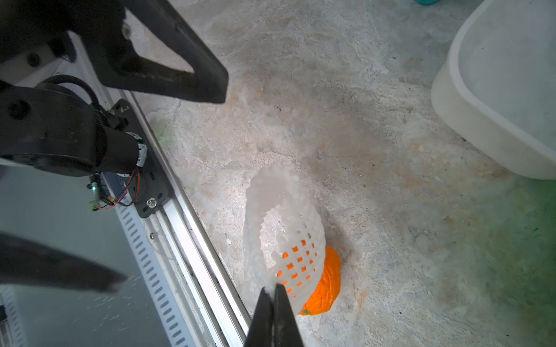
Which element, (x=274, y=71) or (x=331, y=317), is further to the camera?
(x=274, y=71)

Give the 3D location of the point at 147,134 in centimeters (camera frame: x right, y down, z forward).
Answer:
(-20.9, -7.9, 33.5)

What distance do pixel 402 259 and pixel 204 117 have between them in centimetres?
32.4

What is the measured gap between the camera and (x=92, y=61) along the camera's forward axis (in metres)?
0.105

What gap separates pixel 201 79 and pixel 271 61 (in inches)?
8.72

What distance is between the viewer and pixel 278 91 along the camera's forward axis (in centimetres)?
27.7

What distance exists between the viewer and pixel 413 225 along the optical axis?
0.219 meters

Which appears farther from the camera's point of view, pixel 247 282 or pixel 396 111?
pixel 247 282

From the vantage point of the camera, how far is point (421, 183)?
0.720 ft

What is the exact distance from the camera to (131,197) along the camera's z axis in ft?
1.062

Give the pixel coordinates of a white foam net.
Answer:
(285, 222)

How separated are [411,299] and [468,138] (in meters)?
0.168

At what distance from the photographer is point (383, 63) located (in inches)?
9.35

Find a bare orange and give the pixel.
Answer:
(327,279)

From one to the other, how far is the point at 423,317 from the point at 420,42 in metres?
0.288

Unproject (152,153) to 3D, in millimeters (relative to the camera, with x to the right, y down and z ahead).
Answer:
(-194, -47, 324)

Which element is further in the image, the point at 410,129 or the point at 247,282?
the point at 247,282

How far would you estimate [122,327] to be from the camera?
32.8 centimetres

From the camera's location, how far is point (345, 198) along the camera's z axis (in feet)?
0.793
